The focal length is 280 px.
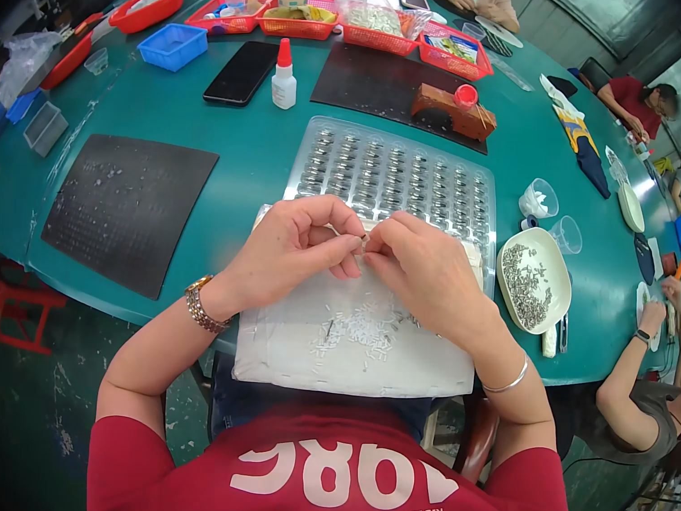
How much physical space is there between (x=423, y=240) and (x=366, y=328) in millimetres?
104

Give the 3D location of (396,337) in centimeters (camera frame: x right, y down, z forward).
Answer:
(5.6, 8.2, 26.5)

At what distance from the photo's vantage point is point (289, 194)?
30.4 cm

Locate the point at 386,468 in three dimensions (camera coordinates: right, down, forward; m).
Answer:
(0.043, 0.202, 0.204)

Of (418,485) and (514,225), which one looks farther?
(514,225)

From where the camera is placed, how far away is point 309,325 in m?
0.258

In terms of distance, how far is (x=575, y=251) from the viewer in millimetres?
347

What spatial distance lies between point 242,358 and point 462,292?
21.1cm

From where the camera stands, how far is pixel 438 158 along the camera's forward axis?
346 millimetres

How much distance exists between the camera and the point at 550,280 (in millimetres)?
345

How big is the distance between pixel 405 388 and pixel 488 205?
262 mm

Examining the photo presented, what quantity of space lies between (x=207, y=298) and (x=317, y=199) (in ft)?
0.405

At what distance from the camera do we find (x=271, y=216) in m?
0.212

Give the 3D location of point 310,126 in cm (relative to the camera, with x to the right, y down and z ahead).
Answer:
(-4.0, -16.8, 33.3)

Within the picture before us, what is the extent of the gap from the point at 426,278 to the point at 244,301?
14.7cm

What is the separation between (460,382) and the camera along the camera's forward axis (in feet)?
0.860

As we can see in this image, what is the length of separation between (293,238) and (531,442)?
1.164 ft

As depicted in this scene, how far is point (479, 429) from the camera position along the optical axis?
329 millimetres

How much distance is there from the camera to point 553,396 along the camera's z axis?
51.9 cm
